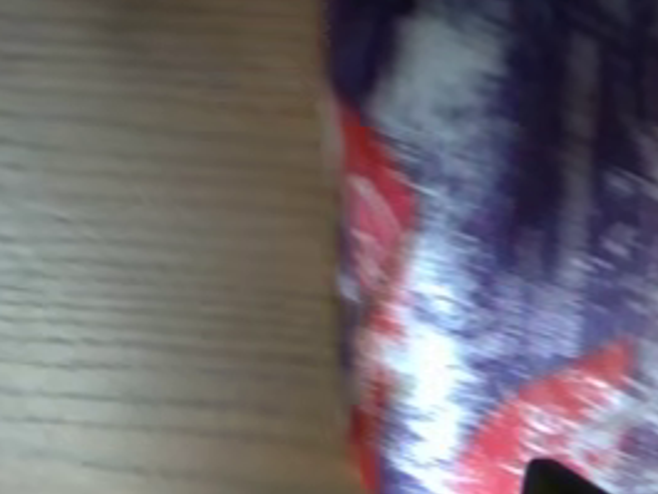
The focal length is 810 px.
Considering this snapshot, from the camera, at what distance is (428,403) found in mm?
133

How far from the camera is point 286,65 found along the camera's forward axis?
16.0cm

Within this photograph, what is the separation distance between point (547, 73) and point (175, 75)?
7.3 centimetres

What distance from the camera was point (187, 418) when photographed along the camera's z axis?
0.638ft

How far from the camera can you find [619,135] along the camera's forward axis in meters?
0.117

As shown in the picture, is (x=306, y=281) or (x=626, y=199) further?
(x=306, y=281)

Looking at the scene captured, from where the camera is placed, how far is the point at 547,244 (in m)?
0.122

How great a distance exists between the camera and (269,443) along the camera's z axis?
205 mm

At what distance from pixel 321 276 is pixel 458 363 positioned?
0.060 metres

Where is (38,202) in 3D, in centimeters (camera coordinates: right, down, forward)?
(-6.0, -0.9, 15.9)

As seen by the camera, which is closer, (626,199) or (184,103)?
(626,199)

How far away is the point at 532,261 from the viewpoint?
0.123 m

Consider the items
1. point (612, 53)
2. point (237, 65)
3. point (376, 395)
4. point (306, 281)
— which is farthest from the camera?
point (306, 281)

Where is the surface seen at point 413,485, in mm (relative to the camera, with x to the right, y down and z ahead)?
(14, 41, 142)

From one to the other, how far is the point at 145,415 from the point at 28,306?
4.1 centimetres

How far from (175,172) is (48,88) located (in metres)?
0.031

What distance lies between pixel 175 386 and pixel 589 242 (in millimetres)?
105

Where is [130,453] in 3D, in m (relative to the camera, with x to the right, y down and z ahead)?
(-0.050, 0.051, 0.195)

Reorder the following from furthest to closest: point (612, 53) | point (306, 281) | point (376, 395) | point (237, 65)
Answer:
point (306, 281)
point (237, 65)
point (376, 395)
point (612, 53)

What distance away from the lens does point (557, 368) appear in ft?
0.434

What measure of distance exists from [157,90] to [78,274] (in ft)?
0.146

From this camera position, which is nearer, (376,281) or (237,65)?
(376,281)

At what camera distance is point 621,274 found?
0.126m
